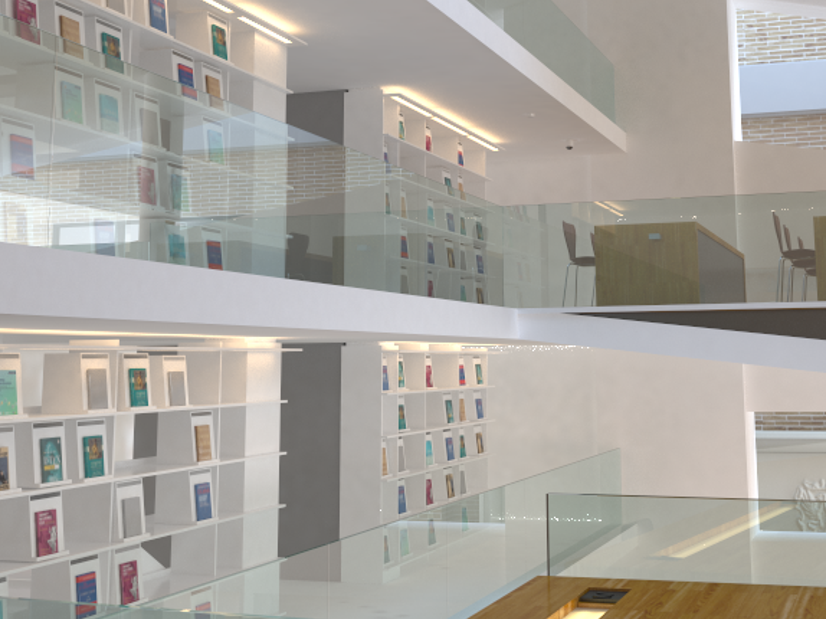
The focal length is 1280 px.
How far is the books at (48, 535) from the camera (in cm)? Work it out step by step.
Opposite edges: (45, 508), (47, 555)
Real span ≈ 22.0 cm
Span in the image = √((47 − 45)² + (555 − 508)²) = 47 px
Depth = focal length × real span ÷ span in the image = 1280 × 22.0 ÷ 47 = 599.1 cm
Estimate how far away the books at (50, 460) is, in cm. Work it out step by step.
Opposite edges: (50, 436), (53, 482)
Real span ≈ 21.8 cm
Span in the image = √((53 − 50)² + (482 − 436)²) = 46 px
Depth = focal length × real span ÷ span in the image = 1280 × 21.8 ÷ 46 = 606.6 cm
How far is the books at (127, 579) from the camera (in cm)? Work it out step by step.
Opposite edges: (127, 560), (130, 604)
Real span ≈ 22.4 cm
Span in the image = √((130 − 127)² + (604 − 560)²) = 44 px
Depth = focal length × real span ÷ span in the image = 1280 × 22.4 ÷ 44 = 651.6 cm
